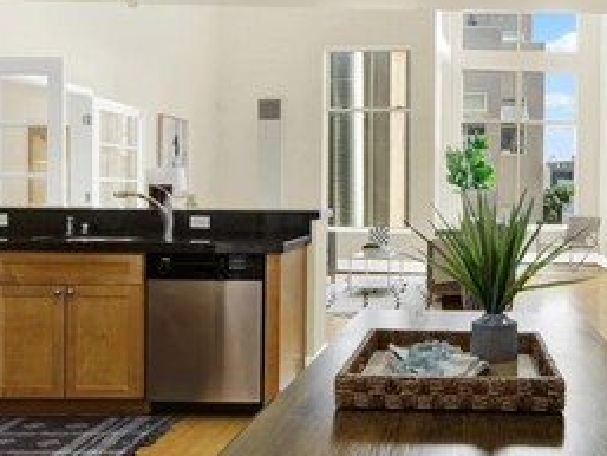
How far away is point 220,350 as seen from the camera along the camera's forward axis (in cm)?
395

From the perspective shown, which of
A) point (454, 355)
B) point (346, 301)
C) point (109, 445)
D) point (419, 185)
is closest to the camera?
point (454, 355)

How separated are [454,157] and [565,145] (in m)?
2.21

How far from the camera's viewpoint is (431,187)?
9.59 metres

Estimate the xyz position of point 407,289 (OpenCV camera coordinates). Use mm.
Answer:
(1294, 741, 8322)

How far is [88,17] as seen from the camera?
22.5 feet

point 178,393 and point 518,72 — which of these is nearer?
point 178,393

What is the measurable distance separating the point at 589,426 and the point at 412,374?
388 millimetres

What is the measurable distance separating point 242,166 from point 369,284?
2938mm

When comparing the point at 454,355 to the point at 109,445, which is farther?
the point at 109,445

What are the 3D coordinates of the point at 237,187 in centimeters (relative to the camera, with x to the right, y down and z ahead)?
(-83, -59, 1031)

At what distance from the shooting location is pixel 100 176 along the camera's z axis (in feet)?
22.9

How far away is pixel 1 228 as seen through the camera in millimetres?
4737

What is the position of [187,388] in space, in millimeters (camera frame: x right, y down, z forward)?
(-565, 853, 4017)

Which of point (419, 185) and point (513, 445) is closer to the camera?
point (513, 445)

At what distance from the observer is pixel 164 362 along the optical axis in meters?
4.04

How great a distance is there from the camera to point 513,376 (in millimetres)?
1417

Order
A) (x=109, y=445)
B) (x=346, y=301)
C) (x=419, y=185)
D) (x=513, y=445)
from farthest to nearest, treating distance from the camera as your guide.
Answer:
(x=419, y=185), (x=346, y=301), (x=109, y=445), (x=513, y=445)

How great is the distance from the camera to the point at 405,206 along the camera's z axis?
31.9 feet

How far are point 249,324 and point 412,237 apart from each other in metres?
5.92

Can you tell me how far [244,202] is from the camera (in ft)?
33.9

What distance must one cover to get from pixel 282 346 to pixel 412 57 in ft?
21.3

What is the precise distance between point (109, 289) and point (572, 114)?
8.20m
